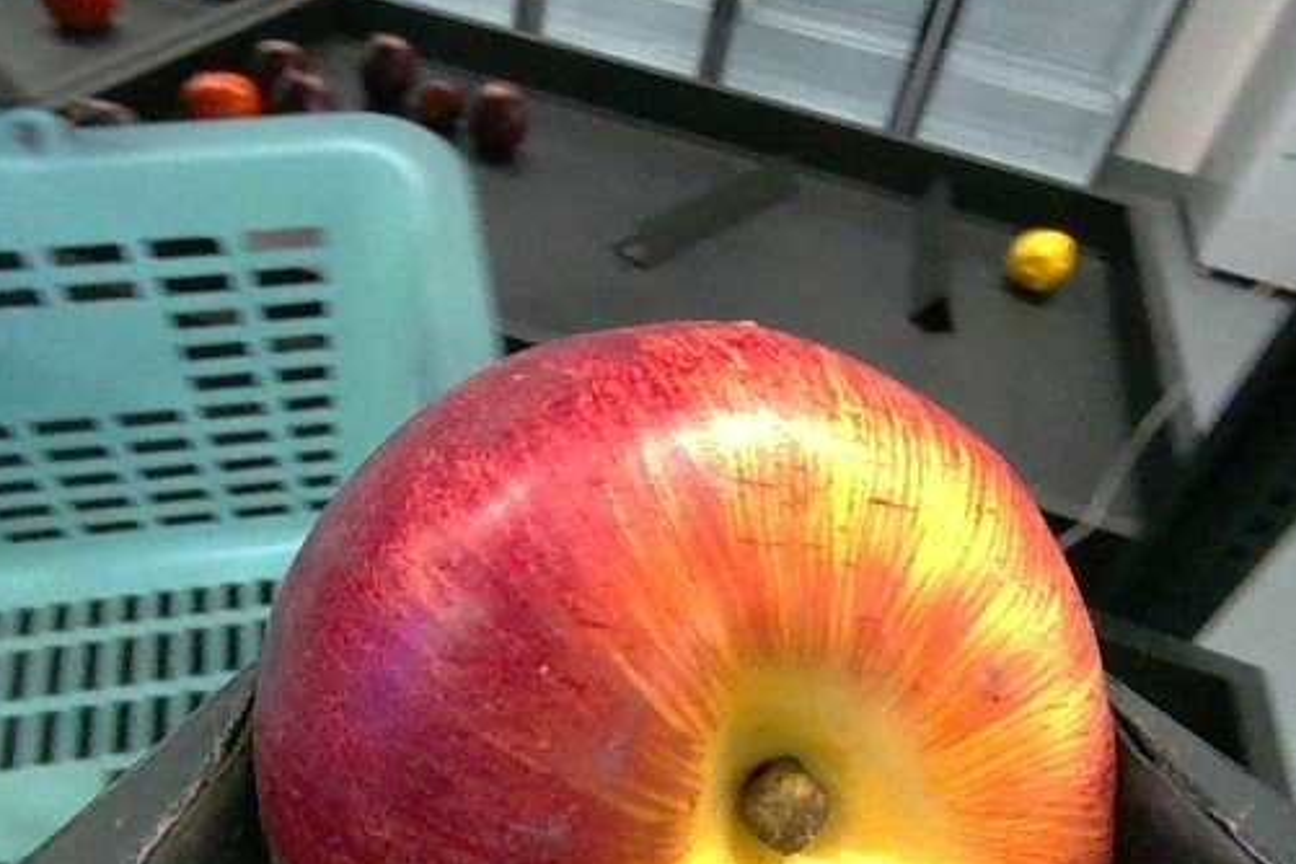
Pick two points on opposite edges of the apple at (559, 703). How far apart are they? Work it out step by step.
Physical size ≈ 6.8 cm
Endpoints: (259, 703), (1105, 703)
Size in the image = 1105 - 259 = 846 px
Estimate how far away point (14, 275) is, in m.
0.32
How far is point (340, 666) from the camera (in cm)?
7.3
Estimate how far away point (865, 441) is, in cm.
7.8
